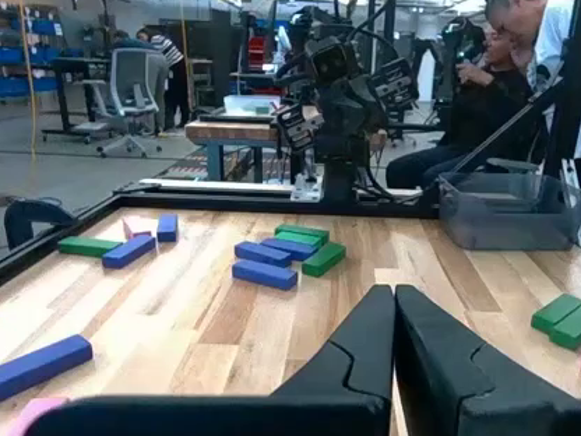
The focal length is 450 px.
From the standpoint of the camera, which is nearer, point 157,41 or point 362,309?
point 362,309

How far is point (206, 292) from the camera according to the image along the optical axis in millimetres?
512

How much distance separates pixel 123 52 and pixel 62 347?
196.88 inches

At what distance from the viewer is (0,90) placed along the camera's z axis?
4933mm

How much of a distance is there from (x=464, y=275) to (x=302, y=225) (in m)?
0.272

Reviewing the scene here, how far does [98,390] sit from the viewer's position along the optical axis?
1.197 ft

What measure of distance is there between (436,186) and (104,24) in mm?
5031

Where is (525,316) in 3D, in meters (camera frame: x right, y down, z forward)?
(0.250, 0.105, 0.448)

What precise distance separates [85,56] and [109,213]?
4.864 metres

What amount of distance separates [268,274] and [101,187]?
12.319 ft

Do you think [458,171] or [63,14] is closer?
[458,171]

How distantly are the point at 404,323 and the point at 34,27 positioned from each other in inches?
226.03

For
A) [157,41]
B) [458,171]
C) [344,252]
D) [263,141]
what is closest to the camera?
[344,252]

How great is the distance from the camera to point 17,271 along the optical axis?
1.832 ft

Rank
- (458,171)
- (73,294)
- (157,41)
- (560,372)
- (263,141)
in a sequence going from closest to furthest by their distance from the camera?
(560,372) → (73,294) → (458,171) → (263,141) → (157,41)

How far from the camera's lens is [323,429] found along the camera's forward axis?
3.4 centimetres

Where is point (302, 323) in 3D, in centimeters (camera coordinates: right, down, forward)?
(1.3, 10.4, 44.7)

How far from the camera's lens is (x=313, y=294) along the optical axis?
507mm

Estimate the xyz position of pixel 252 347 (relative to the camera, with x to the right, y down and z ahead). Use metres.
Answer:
(-0.033, 0.117, 0.414)

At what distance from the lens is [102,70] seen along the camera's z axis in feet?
16.798

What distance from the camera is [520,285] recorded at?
0.513 m

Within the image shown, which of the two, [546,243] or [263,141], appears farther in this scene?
[263,141]

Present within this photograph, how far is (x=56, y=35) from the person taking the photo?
16.142 ft
